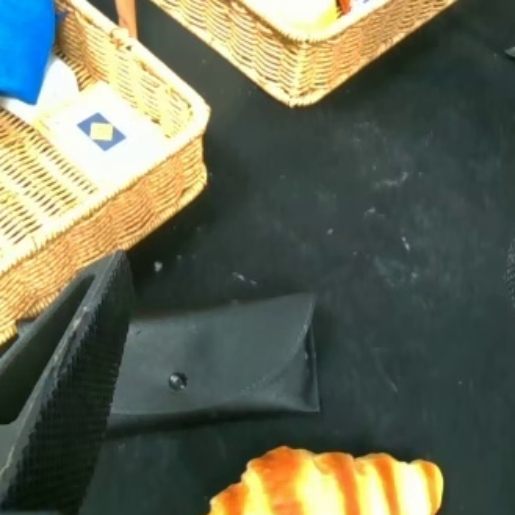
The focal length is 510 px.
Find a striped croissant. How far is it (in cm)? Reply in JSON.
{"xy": [310, 503], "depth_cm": 24.2}
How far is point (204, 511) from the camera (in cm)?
27.6
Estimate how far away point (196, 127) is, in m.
0.318
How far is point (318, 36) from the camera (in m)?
0.370
